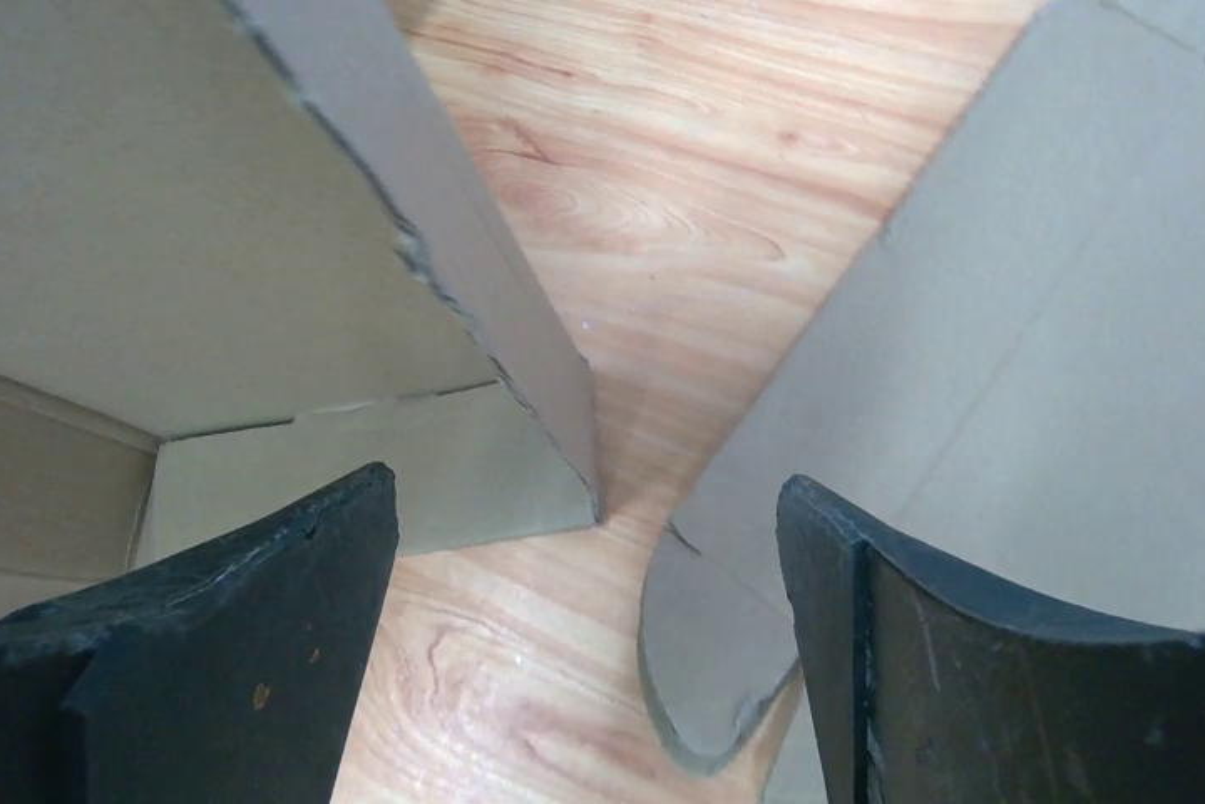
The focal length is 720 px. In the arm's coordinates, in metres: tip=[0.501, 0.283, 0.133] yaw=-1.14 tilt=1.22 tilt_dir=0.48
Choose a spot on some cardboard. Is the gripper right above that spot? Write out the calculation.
Cardboard: pixel (1051, 384)
Going straight down, the gripper lands at: (649, 552)
Offset right in the image ≈ 0.138 m
Offset up in the image ≈ 0.050 m
Image right, in the arm's axes = (cos(yaw), sin(yaw)) = (cos(-1.14), sin(-1.14)) = (0.418, -0.909)
Image up, in the arm's axes = (-sin(yaw), cos(yaw)) = (0.909, 0.418)
Move = offset right · image right + offset up · image up = 0.138 · (0.418, -0.909) + 0.050 · (0.909, 0.418) = (0.103, -0.105) m
New position = tip + move = (0.501, 0.283) + (0.103, -0.105) = (0.604, 0.178) m
Distance to move = √(0.103² + (-0.105)²) = 0.147 m
Lined up (within 0.02 m)? 0.147 ≥ 0.02, so no
